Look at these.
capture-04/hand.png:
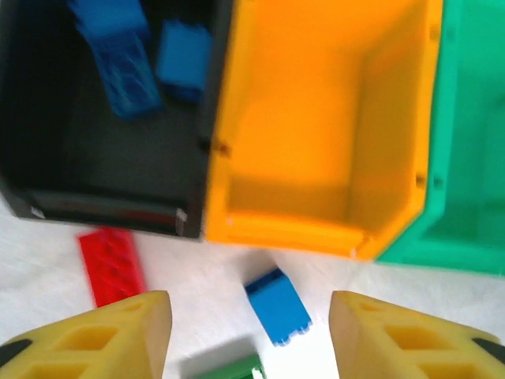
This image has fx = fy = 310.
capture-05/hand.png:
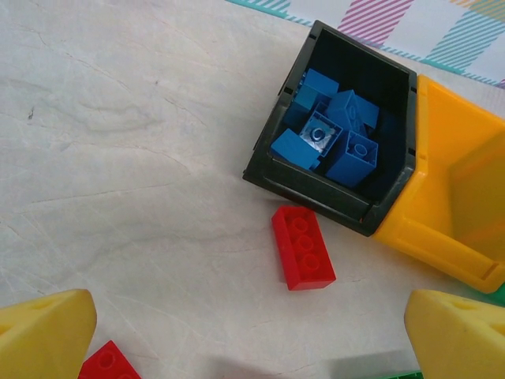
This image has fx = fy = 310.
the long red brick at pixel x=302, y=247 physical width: 3.7 centimetres
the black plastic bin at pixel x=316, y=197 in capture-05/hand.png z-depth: 25.4 centimetres
